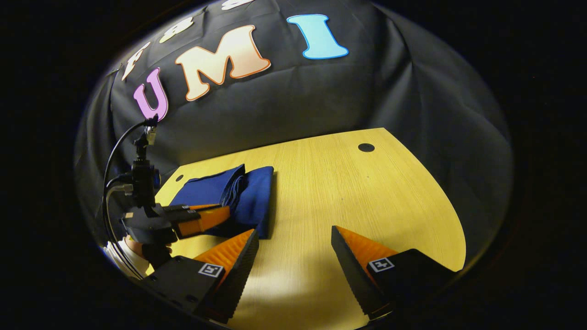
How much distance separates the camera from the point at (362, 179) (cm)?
Depth: 36.0 cm.
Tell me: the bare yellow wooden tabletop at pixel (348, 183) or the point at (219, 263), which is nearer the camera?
The nearer one is the point at (219, 263).
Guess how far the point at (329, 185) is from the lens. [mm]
372 mm, roughly.
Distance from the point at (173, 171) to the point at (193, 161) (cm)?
It comes to 21.1 cm.
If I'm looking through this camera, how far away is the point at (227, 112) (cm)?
Approximately 50.0 cm.
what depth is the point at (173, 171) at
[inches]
The camera is 28.3 in from the point at (173, 171).
